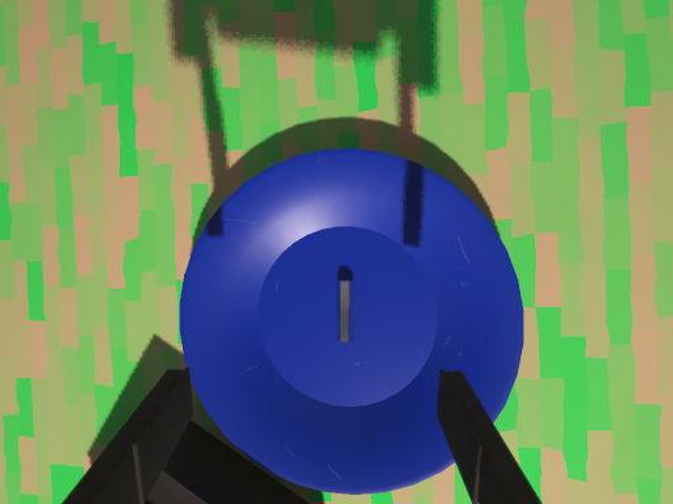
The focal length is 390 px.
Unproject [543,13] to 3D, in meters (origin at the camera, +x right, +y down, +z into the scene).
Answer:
(0.097, -0.112, 0.183)

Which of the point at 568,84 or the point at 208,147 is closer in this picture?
the point at 568,84

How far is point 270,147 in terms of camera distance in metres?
0.204

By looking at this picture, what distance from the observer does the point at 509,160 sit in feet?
0.611

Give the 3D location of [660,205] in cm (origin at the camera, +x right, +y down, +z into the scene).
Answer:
(14.6, -2.1, 17.7)

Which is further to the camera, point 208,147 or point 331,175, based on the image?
point 208,147

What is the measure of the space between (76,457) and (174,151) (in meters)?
0.181

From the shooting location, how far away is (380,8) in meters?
0.195

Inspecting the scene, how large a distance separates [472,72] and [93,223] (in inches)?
8.48

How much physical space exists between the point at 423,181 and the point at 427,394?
0.326 ft

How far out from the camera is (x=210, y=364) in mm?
193

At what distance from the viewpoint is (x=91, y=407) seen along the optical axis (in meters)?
0.221

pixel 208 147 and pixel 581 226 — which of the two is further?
pixel 208 147

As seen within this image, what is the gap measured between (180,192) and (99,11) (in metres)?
0.112

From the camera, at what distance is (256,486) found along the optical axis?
0.635ft

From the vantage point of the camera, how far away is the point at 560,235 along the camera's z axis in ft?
0.601

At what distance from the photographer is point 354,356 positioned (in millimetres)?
194
